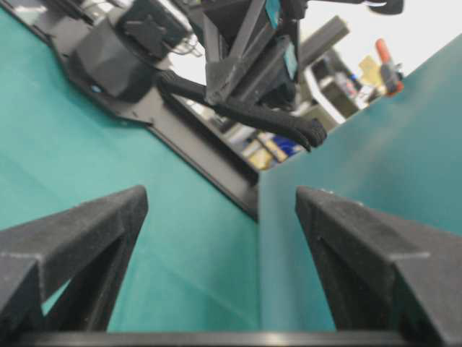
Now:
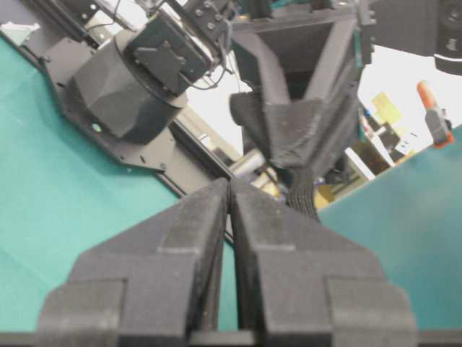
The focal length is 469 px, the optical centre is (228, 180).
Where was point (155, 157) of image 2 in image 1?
[145, 113]
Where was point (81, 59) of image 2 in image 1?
[81, 34]
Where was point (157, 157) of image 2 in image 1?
[147, 112]
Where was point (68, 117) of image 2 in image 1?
[73, 81]
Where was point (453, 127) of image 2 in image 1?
[404, 77]
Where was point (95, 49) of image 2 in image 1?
[91, 25]
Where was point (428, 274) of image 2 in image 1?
[372, 198]
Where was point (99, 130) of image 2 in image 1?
[98, 91]
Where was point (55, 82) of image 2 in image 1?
[61, 54]
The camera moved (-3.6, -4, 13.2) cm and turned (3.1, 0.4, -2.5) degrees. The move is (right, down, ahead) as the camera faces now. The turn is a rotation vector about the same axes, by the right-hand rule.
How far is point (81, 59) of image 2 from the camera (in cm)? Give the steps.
In image 1: (81, 34)
Lens distortion: small
With the camera's turn undone = (81, 34) rotated by (-3.1, -0.4, 2.5) degrees = (86, 55)
Parallax in x = 86 - 81 = 5 px, too small to triangulate
Depth ≈ 60.5 cm
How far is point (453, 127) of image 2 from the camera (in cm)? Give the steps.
In image 1: (404, 77)
Lens distortion: small
With the camera's turn undone = (404, 77) rotated by (-3.1, -0.4, 2.5) degrees = (402, 111)
Parallax in x = 402 - 453 = -51 px
Pixels from centre = 402 - 228 = 174 px
Depth = (focal length · move right - pixels from centre · move ahead) / parallax = (469 · (-3.6) - 174 · 13.2) / (-51) = (-1688.4 - 2296.8) / (-51) = -3985.2 / (-51) = 78.1 cm
